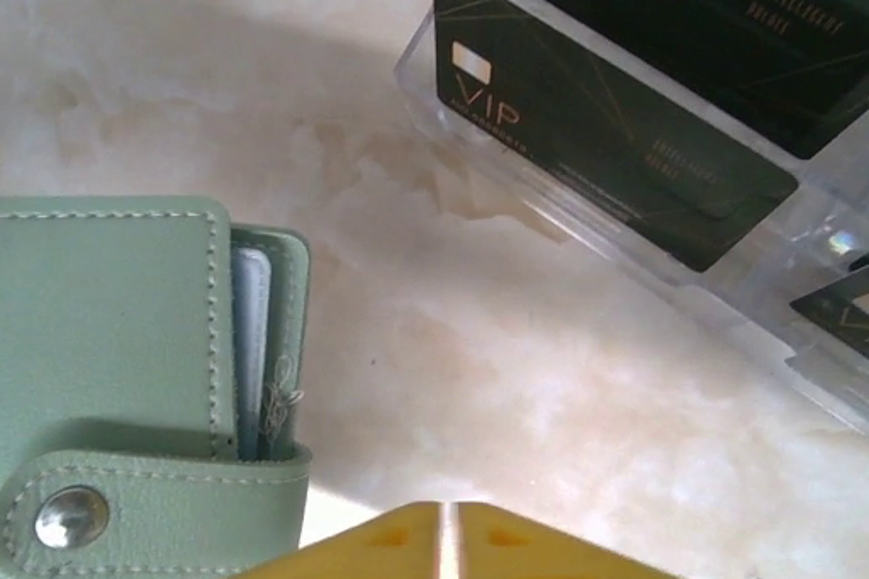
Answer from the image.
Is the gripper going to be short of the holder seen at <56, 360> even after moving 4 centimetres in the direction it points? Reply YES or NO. NO.
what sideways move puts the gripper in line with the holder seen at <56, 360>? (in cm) 6.1 centimetres to the left, approximately.
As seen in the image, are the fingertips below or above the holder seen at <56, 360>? In the image, the fingertips are below the holder seen at <56, 360>.
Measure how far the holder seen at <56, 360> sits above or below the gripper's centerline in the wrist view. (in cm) The holder seen at <56, 360> is 1.7 centimetres up.
